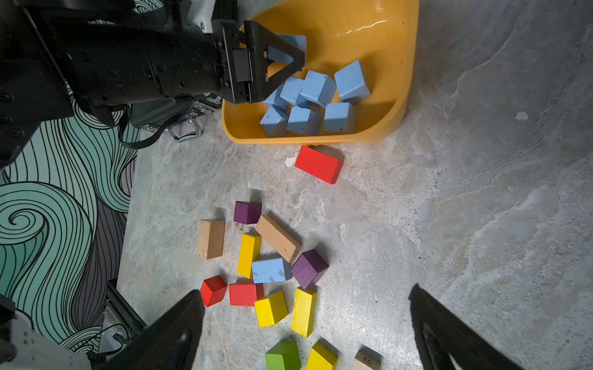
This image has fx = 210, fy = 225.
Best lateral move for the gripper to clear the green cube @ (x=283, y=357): right.
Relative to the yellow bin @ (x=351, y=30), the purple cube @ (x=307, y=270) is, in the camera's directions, 6 cm to the left, 28 cm down and 3 cm back.
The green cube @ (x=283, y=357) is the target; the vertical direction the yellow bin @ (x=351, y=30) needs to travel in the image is down.
